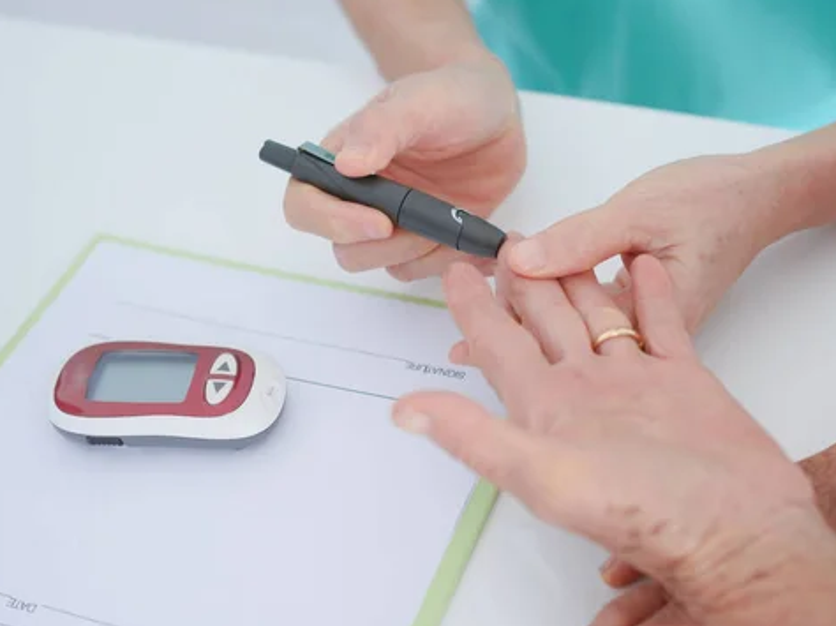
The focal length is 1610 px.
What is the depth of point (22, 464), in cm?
64.0
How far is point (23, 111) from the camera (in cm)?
82.2
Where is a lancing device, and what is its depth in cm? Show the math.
Location: (388, 200)
Opposite edges: (263, 147), (501, 245)
Size in the image = √((501 - 263)² + (245 - 147)²) = 257 px
Actual size ≈ 10.6 cm
Distance from the camera = focal length × actual size / size in the image = 1610 × 10.6 / 257 = 66.4 cm
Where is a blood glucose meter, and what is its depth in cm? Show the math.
Location: (166, 395)
Opposite edges: (53, 395), (284, 395)
Size in the image = 284 - 53 = 231 px
Actual size ≈ 9.1 cm
Distance from the camera = focal length × actual size / size in the image = 1610 × 9.1 / 231 = 63.4 cm
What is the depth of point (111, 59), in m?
0.86
